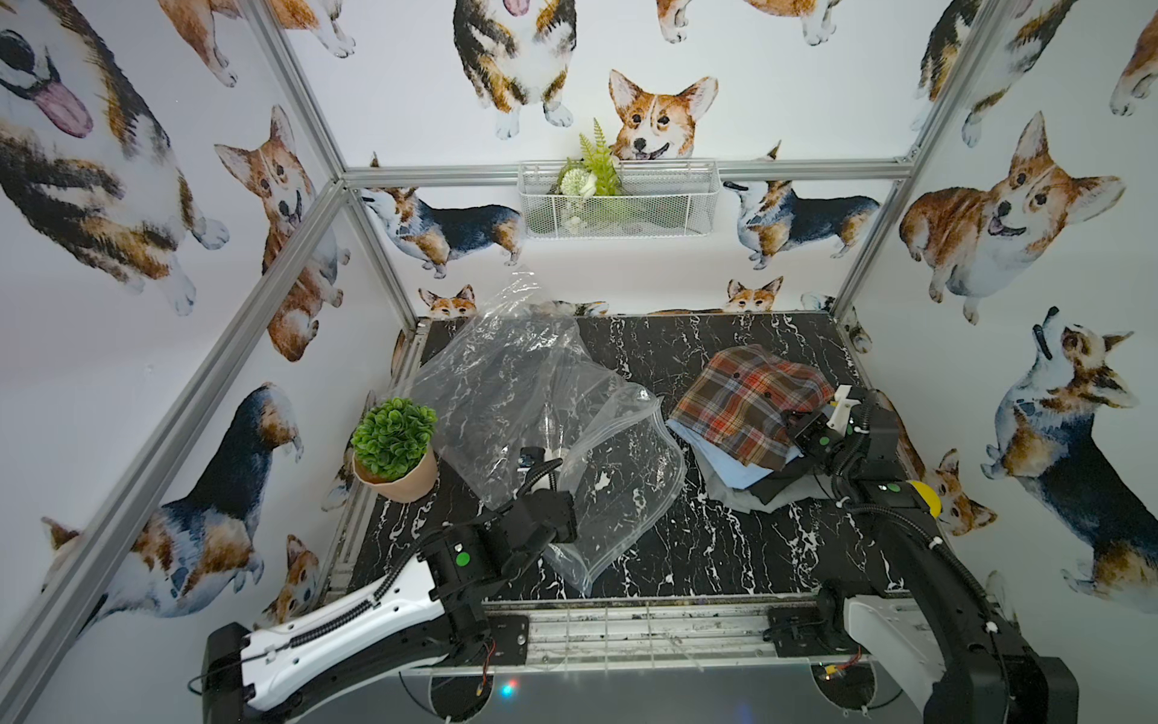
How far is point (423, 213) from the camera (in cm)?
102.0
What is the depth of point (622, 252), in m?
1.120
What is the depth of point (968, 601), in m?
0.461
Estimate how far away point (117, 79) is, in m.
0.516
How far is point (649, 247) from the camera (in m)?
1.118
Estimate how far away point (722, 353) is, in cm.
98.5
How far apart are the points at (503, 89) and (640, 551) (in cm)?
90.1
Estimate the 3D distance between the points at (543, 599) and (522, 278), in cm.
71.8
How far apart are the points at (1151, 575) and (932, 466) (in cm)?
38.5
